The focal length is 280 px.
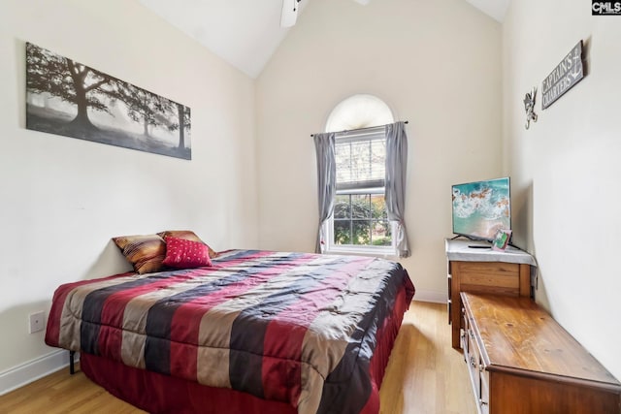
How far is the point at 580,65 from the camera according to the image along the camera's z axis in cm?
125

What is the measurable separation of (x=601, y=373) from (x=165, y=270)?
2.68 metres

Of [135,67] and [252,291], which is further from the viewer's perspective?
[135,67]

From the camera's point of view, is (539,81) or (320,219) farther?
(320,219)

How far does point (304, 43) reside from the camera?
389 centimetres

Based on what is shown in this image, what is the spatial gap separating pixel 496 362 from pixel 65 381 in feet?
8.38

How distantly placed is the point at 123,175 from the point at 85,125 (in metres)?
0.47

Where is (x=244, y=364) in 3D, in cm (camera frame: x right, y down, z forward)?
(-29, 69, 121)

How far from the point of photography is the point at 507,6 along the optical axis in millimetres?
2676

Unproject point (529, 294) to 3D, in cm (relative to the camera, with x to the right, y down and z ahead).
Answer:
(153, 61, 193)

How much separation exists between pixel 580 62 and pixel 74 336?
3.11m

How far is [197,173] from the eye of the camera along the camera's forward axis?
3.22 m

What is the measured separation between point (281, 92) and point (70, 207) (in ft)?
9.71

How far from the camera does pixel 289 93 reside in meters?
4.01

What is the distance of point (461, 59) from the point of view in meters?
3.11

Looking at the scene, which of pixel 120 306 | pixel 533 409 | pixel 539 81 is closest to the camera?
pixel 533 409

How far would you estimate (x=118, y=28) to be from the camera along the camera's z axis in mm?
2428

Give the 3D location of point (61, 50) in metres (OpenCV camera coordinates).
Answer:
(-1.85, -1.16, 2.05)

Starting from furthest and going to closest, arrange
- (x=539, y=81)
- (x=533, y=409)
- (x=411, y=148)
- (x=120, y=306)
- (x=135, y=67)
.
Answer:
(x=411, y=148)
(x=135, y=67)
(x=539, y=81)
(x=120, y=306)
(x=533, y=409)

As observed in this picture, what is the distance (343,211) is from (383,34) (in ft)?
7.58

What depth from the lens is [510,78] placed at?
103 inches

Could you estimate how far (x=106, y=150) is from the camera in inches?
91.7
